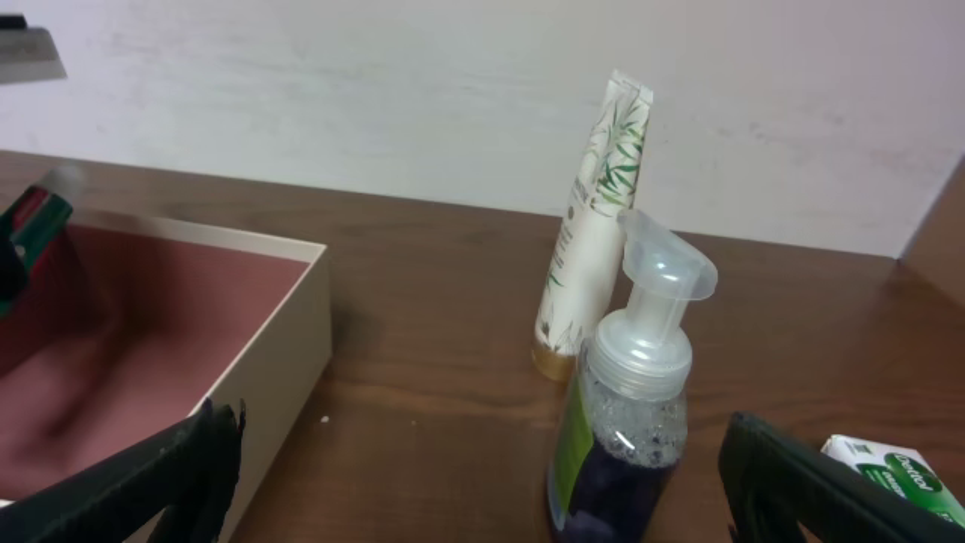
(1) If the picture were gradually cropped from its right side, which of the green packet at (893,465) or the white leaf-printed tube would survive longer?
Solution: the white leaf-printed tube
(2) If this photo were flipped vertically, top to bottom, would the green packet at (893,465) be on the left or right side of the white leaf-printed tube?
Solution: right
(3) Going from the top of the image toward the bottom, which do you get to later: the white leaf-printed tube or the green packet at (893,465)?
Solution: the green packet
